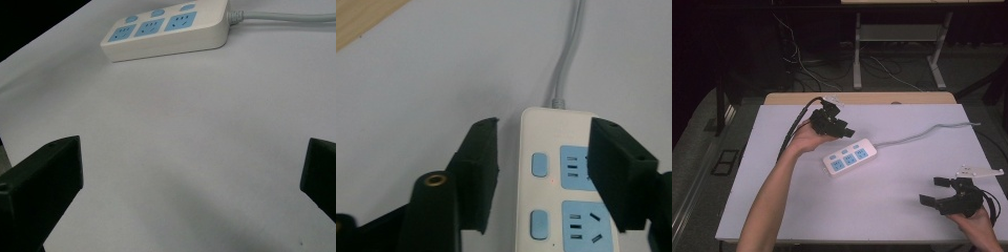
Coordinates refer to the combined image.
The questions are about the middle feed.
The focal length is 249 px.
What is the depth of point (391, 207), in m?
0.189
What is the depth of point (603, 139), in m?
0.089
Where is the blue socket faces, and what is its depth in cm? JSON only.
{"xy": [582, 212], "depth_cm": 17.5}
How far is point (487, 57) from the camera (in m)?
0.267
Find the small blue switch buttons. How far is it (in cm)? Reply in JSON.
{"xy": [539, 162], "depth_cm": 18.8}
